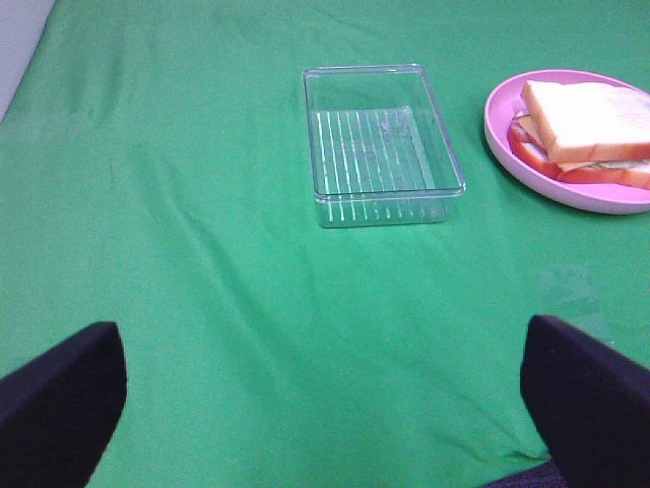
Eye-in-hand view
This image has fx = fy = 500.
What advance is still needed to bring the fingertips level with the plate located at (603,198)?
325 mm from the fingertips.

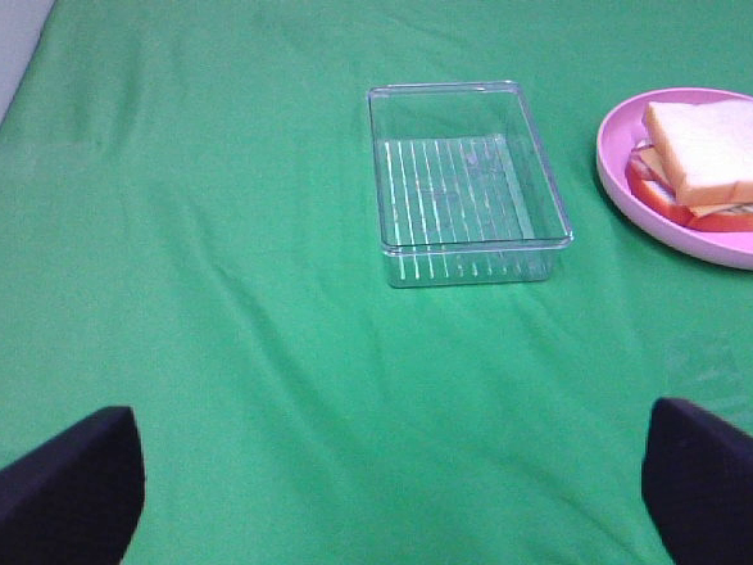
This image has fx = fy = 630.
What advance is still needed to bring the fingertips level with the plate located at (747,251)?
326 mm from the fingertips.

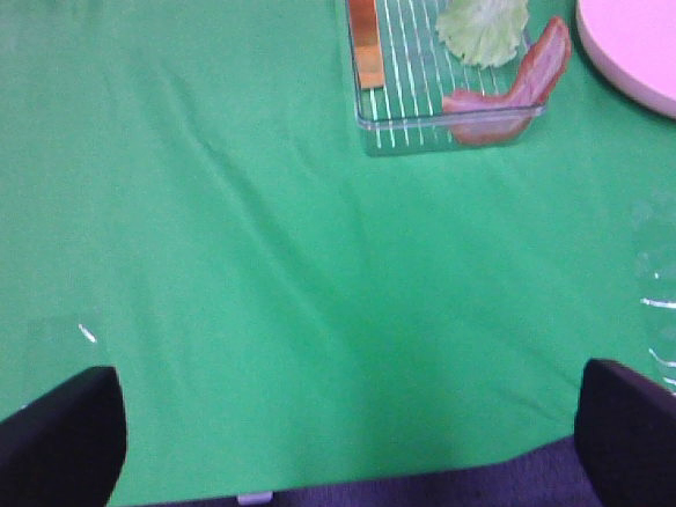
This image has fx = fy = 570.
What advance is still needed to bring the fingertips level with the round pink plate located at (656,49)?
367 mm from the fingertips.

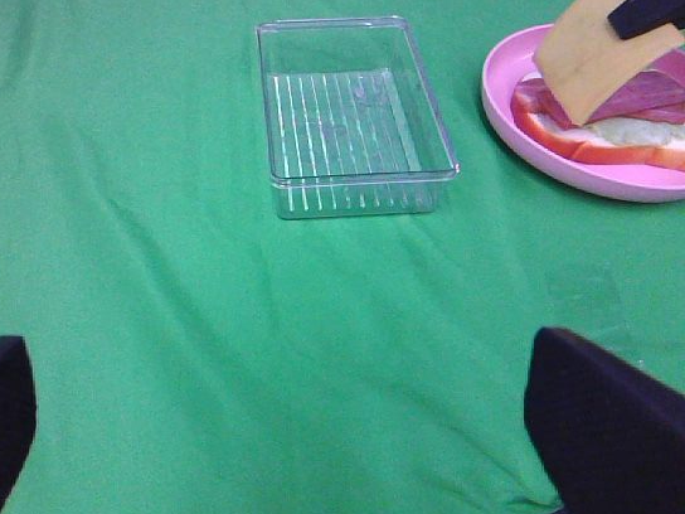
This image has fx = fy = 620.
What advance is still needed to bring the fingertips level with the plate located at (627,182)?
325 mm from the fingertips.

